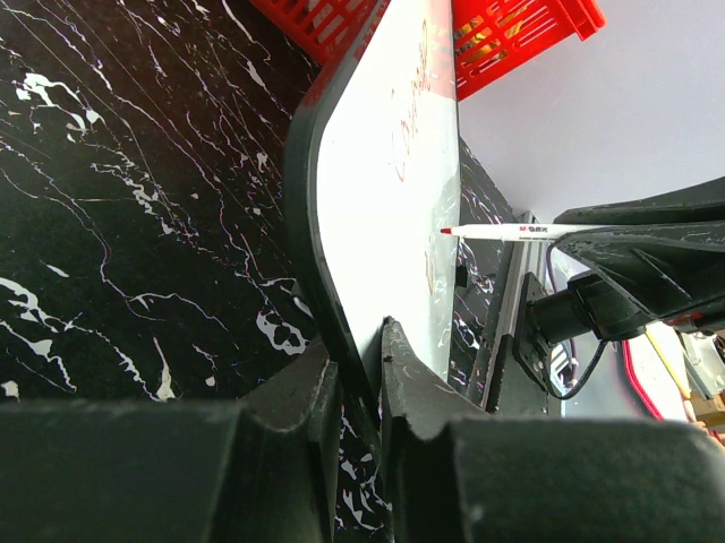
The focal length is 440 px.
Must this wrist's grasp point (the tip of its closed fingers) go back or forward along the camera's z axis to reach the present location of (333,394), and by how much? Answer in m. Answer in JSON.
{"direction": "back", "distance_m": 0.048}

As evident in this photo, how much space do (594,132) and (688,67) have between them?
141 millimetres

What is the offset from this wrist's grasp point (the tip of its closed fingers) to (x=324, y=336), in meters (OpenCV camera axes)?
(-0.007, -0.005, -0.047)

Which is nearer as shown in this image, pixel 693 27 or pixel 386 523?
pixel 386 523

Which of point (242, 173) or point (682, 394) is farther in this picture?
point (682, 394)

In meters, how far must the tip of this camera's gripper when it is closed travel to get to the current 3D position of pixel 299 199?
0.073

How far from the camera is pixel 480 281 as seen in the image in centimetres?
55.9

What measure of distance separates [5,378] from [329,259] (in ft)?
0.584

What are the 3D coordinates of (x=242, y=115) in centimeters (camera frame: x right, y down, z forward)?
(-10.1, -13.3, 36.7)

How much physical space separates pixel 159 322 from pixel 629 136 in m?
0.752

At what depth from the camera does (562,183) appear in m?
0.779

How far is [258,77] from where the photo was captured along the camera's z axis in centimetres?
40.5

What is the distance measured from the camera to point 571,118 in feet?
2.325

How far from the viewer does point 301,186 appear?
8.6cm

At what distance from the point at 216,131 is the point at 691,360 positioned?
1.405 m

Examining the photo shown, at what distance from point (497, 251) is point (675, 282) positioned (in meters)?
0.403

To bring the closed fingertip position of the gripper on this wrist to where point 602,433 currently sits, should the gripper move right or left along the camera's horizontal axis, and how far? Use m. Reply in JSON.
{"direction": "right", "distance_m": 0.020}

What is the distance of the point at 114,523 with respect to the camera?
0.029 m

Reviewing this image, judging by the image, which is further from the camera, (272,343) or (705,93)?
(705,93)

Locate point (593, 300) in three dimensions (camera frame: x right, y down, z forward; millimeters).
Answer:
(270, 29, 518)

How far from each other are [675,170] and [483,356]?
1.705 feet

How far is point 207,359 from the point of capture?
0.834ft

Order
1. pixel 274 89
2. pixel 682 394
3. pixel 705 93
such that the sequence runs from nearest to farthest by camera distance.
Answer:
pixel 274 89
pixel 705 93
pixel 682 394

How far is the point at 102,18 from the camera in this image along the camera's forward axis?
0.304m

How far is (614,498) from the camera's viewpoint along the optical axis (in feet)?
0.100

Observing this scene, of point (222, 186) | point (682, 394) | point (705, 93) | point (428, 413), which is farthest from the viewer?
point (682, 394)

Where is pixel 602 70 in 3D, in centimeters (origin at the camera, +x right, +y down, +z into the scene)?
(36.1, -31.1, 66.2)
